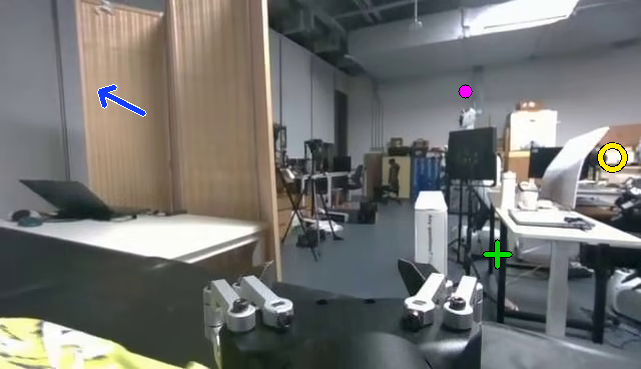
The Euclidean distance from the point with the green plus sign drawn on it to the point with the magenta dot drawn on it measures 5.24 metres.
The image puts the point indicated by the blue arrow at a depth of 1.97 metres.
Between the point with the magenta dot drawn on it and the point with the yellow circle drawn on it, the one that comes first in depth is the point with the yellow circle drawn on it.
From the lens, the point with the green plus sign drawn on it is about 3.38 metres away.
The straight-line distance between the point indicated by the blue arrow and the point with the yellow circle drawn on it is 7.08 metres.
